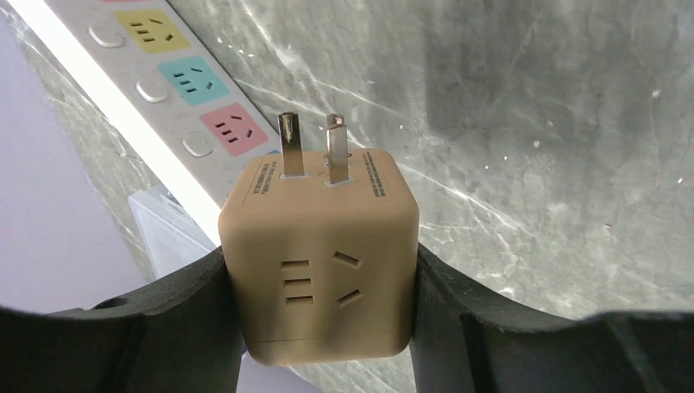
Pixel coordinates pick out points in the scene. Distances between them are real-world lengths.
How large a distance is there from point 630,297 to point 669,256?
3.0 cm

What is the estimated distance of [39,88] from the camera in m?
0.460

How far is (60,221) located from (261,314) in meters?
0.566

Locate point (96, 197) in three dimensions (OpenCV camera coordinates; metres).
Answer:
(-0.389, -0.002, 0.545)

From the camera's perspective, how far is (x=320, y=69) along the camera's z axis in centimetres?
20.8

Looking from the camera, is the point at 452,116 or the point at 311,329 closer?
the point at 311,329

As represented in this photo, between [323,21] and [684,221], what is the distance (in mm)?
192

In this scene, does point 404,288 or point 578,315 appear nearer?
point 404,288

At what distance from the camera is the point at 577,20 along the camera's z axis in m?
0.133

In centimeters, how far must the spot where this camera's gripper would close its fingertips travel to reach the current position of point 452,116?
8.9

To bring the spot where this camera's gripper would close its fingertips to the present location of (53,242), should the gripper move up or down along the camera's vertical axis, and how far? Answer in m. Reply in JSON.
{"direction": "down", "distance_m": 0.047}

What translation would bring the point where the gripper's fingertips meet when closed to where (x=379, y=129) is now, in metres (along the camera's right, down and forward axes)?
(0.025, -0.058, 0.057)

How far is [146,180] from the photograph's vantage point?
0.423 meters

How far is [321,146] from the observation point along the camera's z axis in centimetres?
23.8

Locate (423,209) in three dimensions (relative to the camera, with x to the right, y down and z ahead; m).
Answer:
(0.047, 0.006, 0.217)

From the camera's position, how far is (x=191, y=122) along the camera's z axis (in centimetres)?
21.4

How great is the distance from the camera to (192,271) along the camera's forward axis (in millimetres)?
98

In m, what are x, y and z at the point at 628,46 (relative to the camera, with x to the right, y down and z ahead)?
(0.104, -0.056, 0.129)

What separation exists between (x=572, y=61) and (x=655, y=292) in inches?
4.59

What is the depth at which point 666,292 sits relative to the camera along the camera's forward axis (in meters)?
0.163

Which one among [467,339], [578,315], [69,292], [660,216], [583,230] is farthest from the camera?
[69,292]

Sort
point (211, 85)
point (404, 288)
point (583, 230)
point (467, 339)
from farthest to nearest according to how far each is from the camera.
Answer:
1. point (211, 85)
2. point (583, 230)
3. point (404, 288)
4. point (467, 339)

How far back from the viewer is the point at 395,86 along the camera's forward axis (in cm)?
18.7

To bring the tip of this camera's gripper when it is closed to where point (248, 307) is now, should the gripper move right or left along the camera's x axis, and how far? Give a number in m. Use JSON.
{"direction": "left", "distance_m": 0.023}

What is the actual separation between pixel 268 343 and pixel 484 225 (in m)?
0.139

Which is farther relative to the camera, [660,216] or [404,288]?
[660,216]

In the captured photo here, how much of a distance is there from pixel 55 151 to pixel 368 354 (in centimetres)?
57.2
